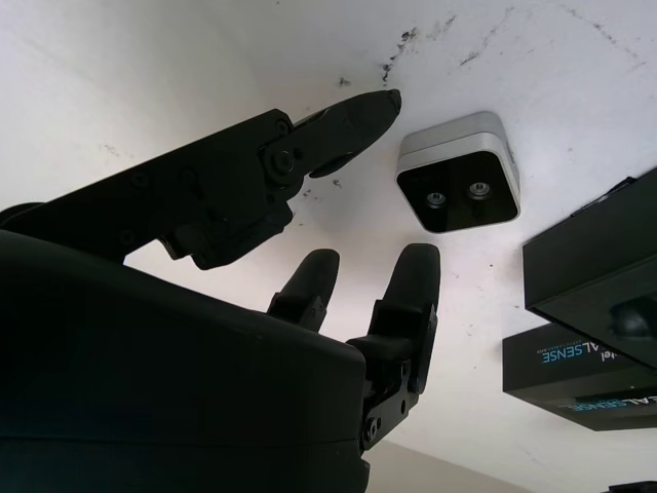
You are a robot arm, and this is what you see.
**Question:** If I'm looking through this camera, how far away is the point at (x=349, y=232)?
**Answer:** 23.5 cm

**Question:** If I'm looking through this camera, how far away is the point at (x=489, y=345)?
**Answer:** 31.3 cm

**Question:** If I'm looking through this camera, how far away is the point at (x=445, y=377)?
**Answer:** 39.2 cm

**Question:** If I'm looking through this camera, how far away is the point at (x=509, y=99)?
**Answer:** 14.7 cm

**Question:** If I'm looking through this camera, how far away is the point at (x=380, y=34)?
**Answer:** 14.0 cm

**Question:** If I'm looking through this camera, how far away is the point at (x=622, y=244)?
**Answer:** 15.3 cm

